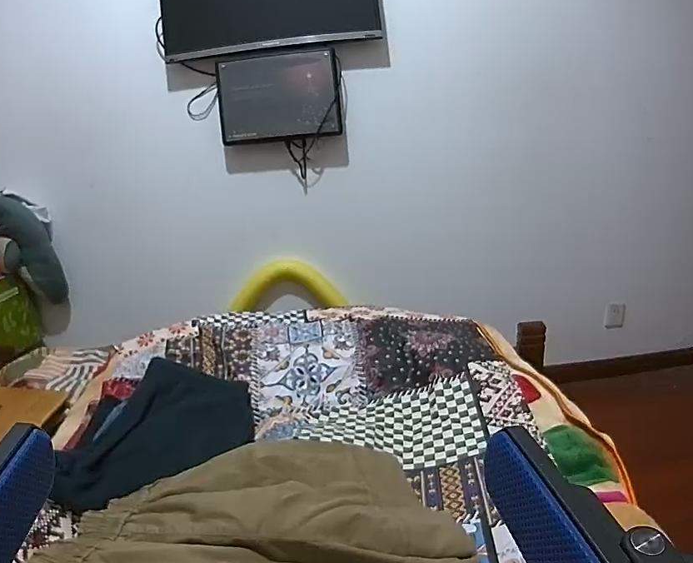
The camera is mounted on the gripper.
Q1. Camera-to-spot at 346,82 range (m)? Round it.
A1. 1.6 meters

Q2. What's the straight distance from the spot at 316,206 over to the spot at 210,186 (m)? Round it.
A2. 0.4 meters

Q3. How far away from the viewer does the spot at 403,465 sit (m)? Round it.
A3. 0.7 meters

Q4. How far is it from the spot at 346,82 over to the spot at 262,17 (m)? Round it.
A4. 0.3 meters

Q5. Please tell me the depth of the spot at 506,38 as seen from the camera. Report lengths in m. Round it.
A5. 1.6 meters

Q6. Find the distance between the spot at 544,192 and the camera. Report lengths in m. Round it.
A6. 1.7 meters

